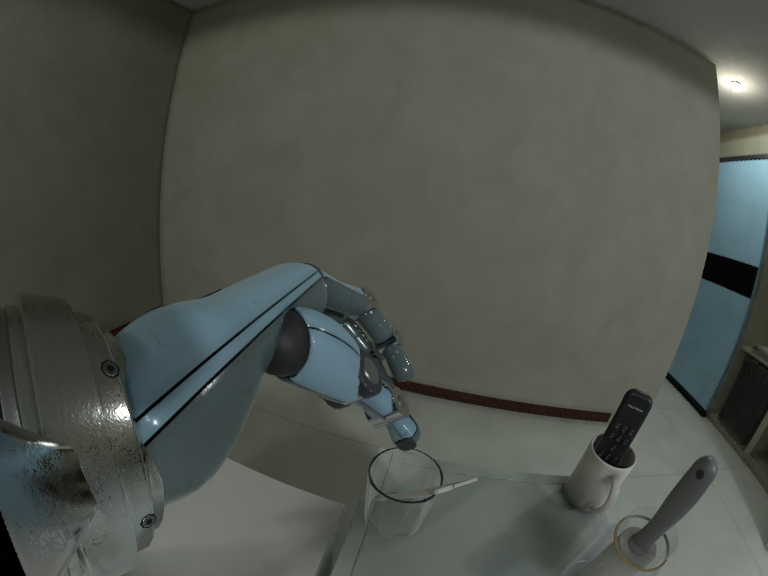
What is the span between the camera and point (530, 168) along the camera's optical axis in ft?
4.753

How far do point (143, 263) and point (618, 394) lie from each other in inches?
141.71

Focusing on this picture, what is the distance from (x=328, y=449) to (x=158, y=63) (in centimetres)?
283.9

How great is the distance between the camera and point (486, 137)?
4.788 ft

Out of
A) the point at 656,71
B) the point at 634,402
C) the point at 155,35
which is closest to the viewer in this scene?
the point at 634,402

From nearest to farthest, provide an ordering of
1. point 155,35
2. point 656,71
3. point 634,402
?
1. point 634,402
2. point 656,71
3. point 155,35

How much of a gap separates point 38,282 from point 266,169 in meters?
1.680

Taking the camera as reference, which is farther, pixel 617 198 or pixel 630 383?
pixel 630 383

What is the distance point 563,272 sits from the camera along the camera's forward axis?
5.063 ft

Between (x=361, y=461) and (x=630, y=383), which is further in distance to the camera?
(x=630, y=383)

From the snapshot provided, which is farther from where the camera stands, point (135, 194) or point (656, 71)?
point (135, 194)

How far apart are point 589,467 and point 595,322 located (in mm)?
1576

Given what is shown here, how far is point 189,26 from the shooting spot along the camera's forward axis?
5.213 feet

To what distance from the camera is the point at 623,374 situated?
5.203ft

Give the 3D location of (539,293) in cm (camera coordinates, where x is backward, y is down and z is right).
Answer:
(-160.4, 3.0, 85.9)

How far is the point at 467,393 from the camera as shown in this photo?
1.843m

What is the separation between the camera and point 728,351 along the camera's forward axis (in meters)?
1.474

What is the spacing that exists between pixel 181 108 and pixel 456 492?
8.928ft

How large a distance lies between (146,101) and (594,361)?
11.624ft

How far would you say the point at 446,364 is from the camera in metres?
1.833

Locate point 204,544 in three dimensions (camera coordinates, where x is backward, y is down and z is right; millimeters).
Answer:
(-224, 279, -196)

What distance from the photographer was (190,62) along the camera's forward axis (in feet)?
5.490

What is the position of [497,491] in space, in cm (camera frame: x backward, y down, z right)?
(-36.4, 28.8, 16.1)
